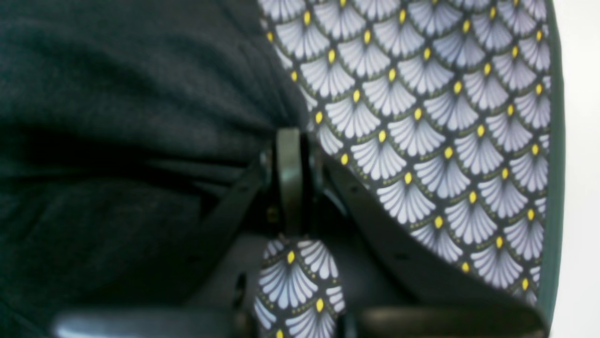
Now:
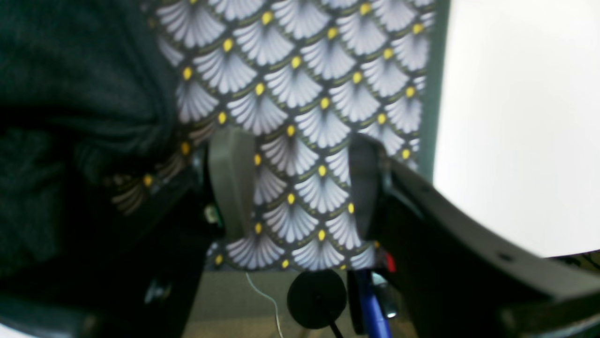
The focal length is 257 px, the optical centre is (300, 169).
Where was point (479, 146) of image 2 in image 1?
out of view
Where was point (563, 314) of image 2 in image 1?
on the gripper
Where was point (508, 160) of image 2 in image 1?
out of view
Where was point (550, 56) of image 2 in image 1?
out of view
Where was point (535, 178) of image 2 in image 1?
out of view
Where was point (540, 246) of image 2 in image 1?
out of view
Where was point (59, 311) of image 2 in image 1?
on the gripper
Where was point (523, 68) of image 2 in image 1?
out of view
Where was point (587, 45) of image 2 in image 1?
out of view
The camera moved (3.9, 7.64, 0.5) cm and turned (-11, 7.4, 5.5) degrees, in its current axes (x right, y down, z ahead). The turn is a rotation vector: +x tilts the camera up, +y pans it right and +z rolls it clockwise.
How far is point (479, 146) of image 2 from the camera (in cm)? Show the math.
Match in image 1: out of view, so can't triangulate
Depth by eye ≈ 17.6 cm
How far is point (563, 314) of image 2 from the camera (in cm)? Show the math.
Match in image 1: it moves with the camera, so can't triangulate
Depth by eye ≈ 4.1 cm
